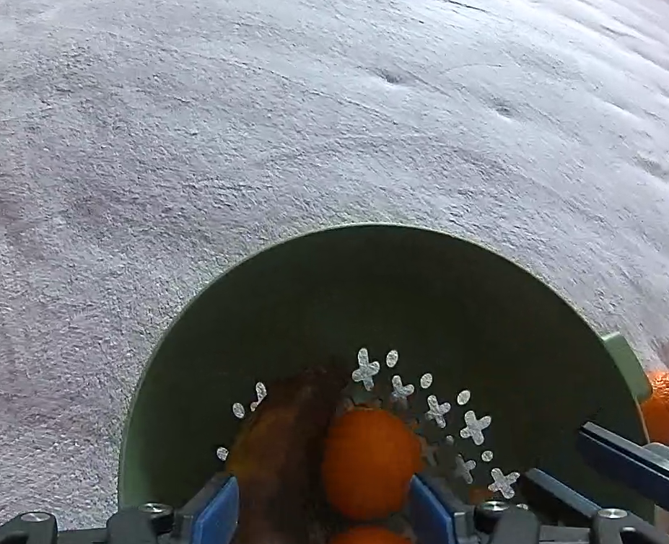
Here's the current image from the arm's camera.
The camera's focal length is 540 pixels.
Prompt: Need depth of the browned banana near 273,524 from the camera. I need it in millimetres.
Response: About 175 mm from the camera.

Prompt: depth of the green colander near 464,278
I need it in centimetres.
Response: I'd estimate 22.6 cm.

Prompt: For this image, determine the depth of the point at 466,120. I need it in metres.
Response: 0.412 m or so.

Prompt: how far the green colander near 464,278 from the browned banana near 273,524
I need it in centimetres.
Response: Around 12.7 cm.

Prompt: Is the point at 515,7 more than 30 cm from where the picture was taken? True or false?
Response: true

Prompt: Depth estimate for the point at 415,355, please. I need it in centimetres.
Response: The point at 415,355 sits about 25.3 cm away.

